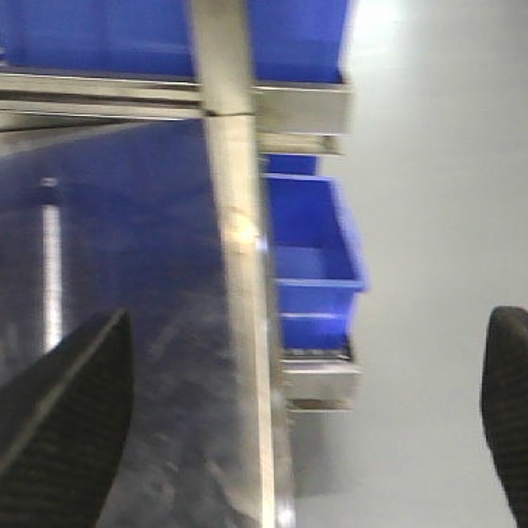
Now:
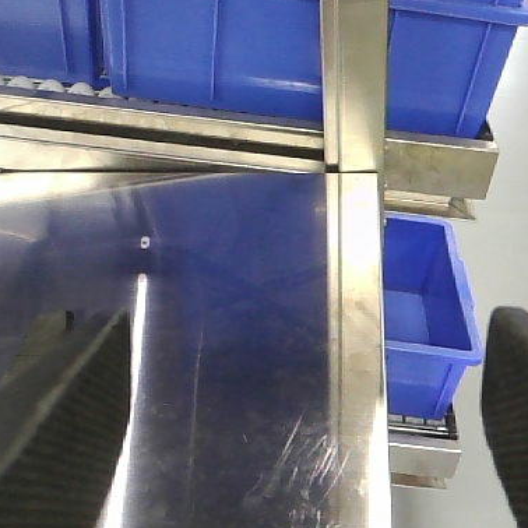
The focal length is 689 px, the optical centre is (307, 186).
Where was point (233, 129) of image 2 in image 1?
[120, 87]
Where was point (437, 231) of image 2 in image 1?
[323, 187]
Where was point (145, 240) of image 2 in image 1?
[49, 180]
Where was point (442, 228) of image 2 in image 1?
[326, 183]
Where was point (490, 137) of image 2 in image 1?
[346, 81]
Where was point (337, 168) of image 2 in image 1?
[214, 113]
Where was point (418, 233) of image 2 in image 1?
[306, 191]
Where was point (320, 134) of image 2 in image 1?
[198, 87]
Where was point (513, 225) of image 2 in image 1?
[399, 187]
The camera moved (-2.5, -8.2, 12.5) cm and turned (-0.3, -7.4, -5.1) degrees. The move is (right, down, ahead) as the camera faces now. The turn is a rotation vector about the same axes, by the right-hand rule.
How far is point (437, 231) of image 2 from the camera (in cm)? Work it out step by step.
In image 1: (323, 187)
Lens distortion: small
Without the rotation = (323, 187) rotated by (0.3, 7.4, 5.1) degrees = (413, 189)
Parallax in y = 189 - 231 = -42 px
Pixels from centre = 189 - 186 = 3 px
Depth = (focal length × move down - pixels from centre × move ahead) / parallax = (689 × (-8.2) - 3 × 12.5) / (-42) = (-5649.8 - 37.5) / (-42) = -5687.3 / (-42) = 135.4 cm
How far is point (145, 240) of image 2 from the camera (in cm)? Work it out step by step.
In image 1: (49, 180)
Lens distortion: small
Without the rotation = (49, 180) rotated by (0.3, 7.4, 5.1) degrees = (148, 159)
Parallax in y = 159 - 240 = -81 px
Pixels from centre = 159 - 186 = -27 px
Depth = (focal length × move down - pixels from centre × move ahead) / parallax = (689 × (-8.2) - (-27) × 12.5) / (-81) = (-5649.8 - (-337.5)) / (-81) = -5312.3 / (-81) = 65.6 cm
